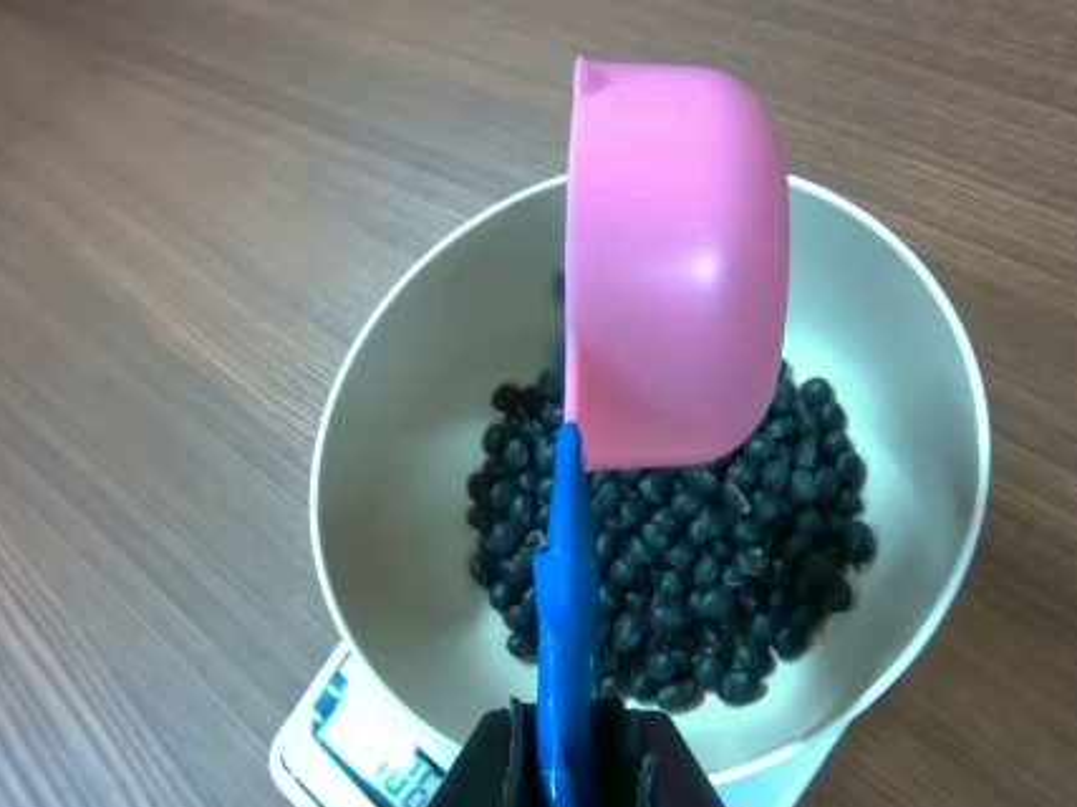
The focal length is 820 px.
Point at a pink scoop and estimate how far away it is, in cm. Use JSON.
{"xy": [677, 165], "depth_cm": 12.3}
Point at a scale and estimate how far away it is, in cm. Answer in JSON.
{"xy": [356, 772], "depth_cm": 27.6}
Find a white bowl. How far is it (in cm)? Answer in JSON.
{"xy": [457, 336], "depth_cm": 25.5}
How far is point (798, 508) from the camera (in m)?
0.234
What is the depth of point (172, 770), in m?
0.314
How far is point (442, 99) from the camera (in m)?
0.418
